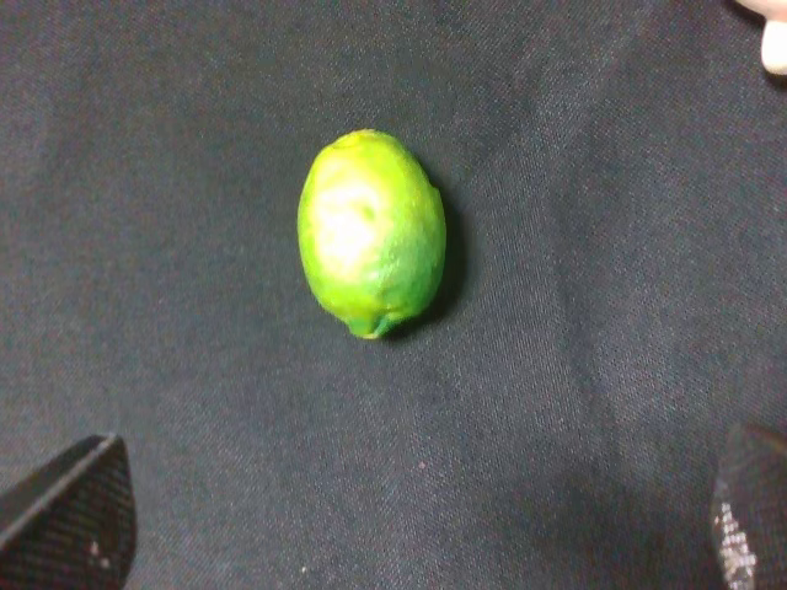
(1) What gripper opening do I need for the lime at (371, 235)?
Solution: 61 mm
